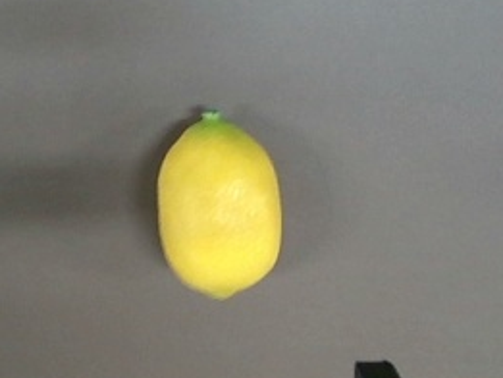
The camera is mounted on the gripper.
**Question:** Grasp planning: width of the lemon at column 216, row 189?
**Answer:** 59 millimetres

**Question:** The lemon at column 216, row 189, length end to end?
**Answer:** 90 millimetres

